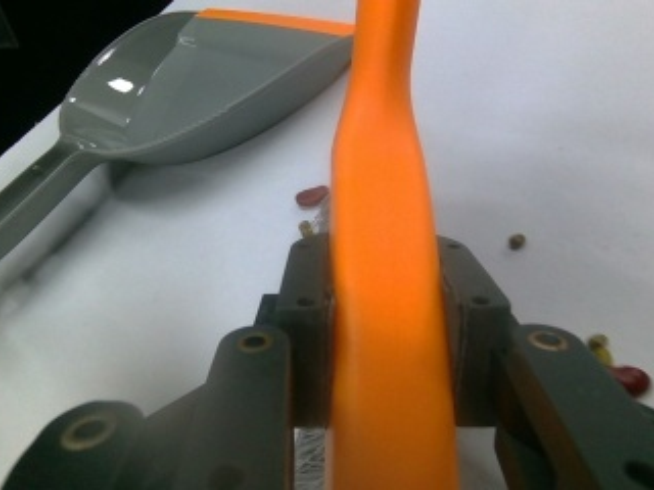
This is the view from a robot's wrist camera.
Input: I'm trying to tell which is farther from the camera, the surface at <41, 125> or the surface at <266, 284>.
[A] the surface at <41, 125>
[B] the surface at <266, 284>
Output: A
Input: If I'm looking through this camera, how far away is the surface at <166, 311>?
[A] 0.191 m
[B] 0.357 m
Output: A
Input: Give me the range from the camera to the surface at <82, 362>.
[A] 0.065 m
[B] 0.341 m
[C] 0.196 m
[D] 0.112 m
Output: C
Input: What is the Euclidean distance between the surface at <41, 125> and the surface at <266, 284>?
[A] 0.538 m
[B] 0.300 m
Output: B
